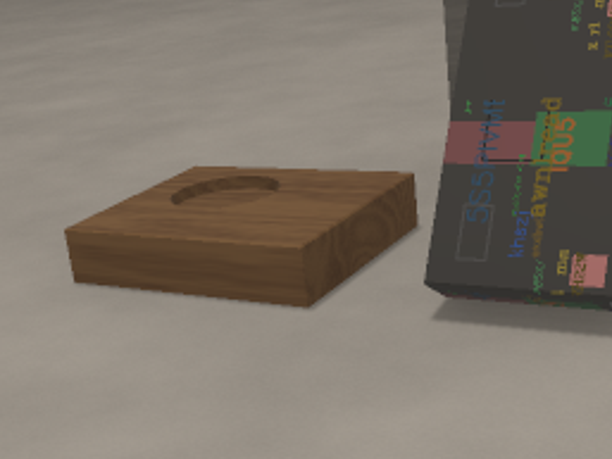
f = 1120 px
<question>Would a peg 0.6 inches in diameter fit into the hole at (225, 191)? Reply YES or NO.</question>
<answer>YES</answer>
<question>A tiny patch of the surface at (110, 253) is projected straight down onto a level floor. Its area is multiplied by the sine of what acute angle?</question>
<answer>0 degrees</answer>
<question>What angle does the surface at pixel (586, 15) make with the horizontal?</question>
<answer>57 degrees</answer>
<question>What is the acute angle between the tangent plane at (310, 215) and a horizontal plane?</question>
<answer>0 degrees</answer>
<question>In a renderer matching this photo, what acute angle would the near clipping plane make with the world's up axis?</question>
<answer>17 degrees</answer>
